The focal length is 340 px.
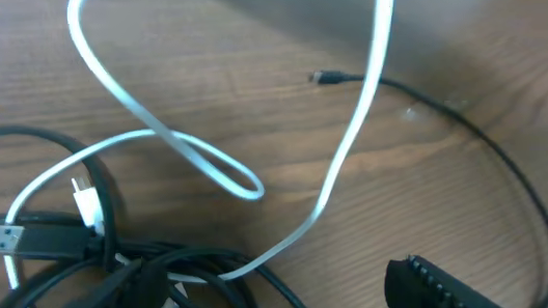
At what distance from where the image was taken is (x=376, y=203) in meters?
0.223

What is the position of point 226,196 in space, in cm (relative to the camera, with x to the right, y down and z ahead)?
(-2.8, 2.5, 19.8)

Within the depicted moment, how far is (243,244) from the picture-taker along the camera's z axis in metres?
0.186

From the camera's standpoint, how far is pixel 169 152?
0.204 metres

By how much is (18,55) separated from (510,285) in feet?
1.146

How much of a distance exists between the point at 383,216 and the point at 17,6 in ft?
0.934

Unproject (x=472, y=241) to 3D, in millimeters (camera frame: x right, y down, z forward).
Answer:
(137, 60, 228)

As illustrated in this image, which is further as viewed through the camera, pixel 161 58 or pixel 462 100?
pixel 462 100

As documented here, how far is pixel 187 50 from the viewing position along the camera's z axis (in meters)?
0.251

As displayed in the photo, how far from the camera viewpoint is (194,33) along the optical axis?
0.858ft

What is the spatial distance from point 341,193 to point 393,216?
3.8cm

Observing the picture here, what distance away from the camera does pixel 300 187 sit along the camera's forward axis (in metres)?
0.215

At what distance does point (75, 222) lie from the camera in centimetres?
16.9

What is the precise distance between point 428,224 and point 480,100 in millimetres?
160

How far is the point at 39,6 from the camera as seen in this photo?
0.236 metres

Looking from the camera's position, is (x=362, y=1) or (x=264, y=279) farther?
(x=362, y=1)

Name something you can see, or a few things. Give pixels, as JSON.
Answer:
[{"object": "cables", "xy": [353, 127]}]

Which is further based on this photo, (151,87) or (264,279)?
(151,87)
